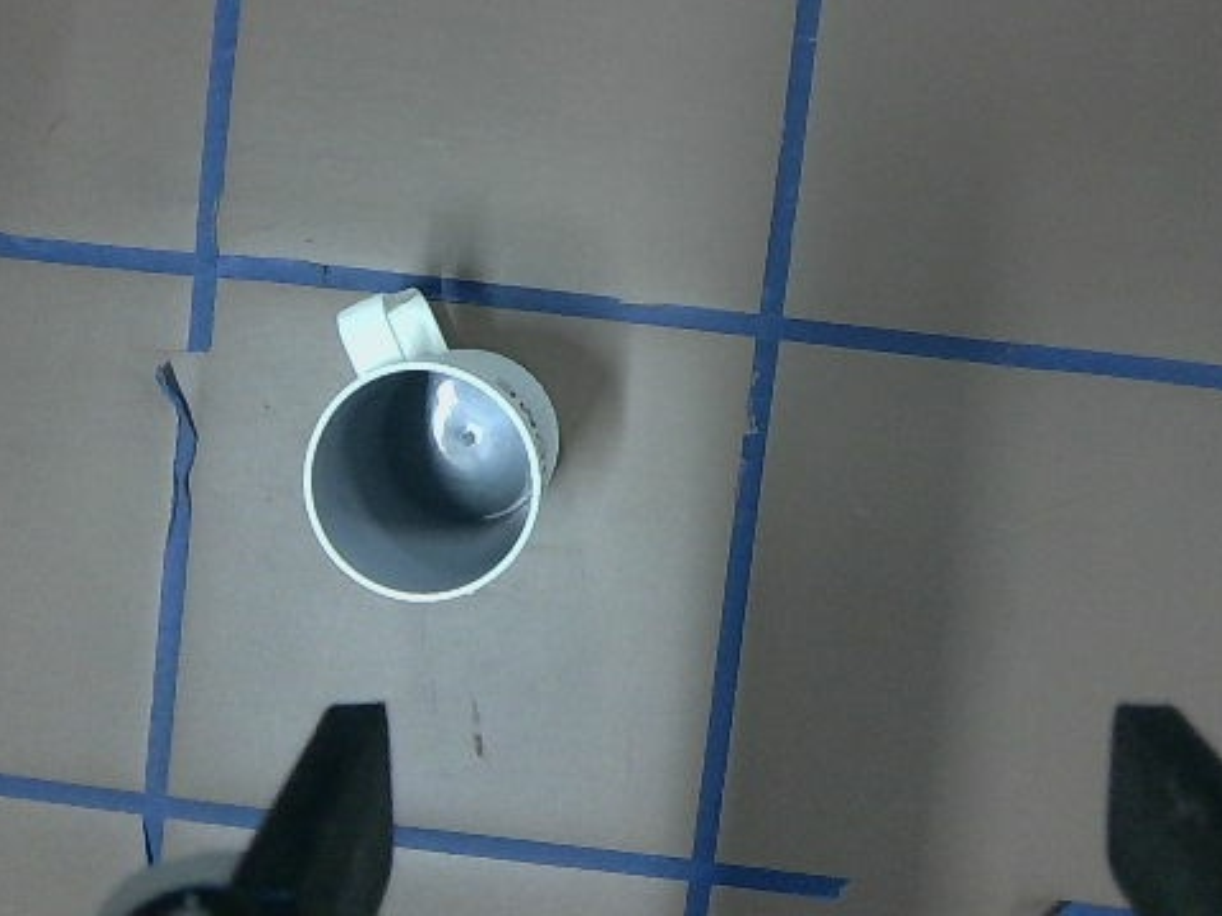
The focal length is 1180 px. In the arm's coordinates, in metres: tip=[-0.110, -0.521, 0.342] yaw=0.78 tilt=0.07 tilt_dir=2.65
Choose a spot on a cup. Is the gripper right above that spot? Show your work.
Cup: pixel (427, 483)
Where the gripper would land: (695, 409)
Offset right in the image ≈ -0.114 m
Offset up in the image ≈ -0.030 m
Image right, in the arm's axes = (cos(yaw), sin(yaw)) = (cos(0.78), sin(0.78)) = (0.711, 0.703)
Image up, in the arm's axes = (-sin(yaw), cos(yaw)) = (-0.703, 0.711)
Move = offset right * image right + offset up * image up = -0.114 * (0.711, 0.703) + (-0.030) * (-0.703, 0.711) = (-0.060, -0.101) m
Target = tip + move = (-0.110, -0.521) + (-0.060, -0.101) = (-0.170, -0.622) m
Distance to move = sqrt((-0.060)^2 + (-0.101)^2) = 0.117 m
Lined up (within 0.02 m)? 0.117 >= 0.02, so no
